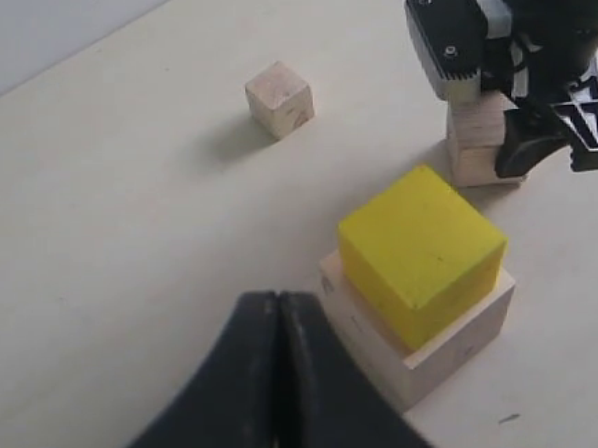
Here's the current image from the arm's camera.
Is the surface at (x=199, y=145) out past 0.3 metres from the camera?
yes
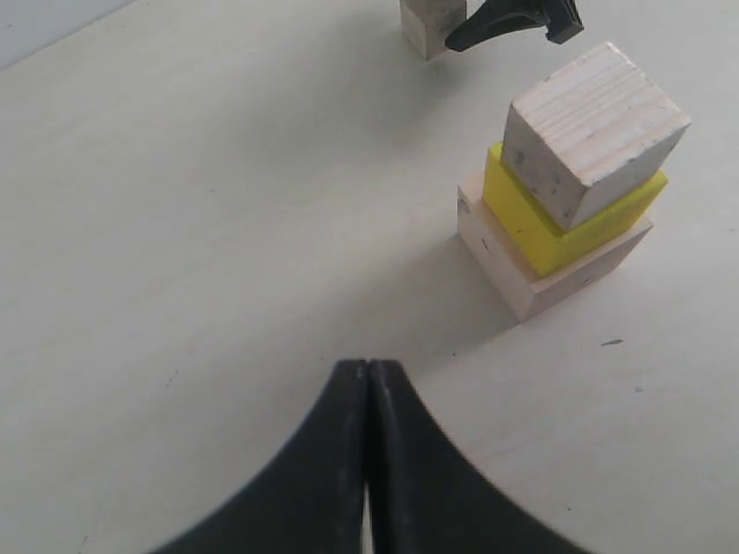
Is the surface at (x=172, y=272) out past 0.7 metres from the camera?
no
